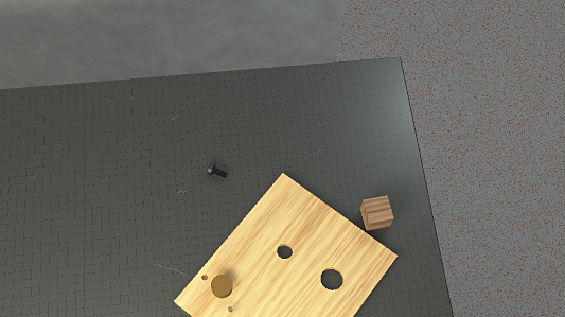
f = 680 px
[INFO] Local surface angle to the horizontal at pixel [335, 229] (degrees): 0
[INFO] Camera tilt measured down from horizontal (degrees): 66
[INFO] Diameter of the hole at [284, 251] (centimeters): 2.0
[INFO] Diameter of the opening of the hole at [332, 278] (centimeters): 2.9
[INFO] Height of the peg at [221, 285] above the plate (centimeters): 1.4
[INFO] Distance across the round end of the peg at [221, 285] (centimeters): 2.6
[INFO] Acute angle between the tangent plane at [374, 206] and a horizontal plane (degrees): 0
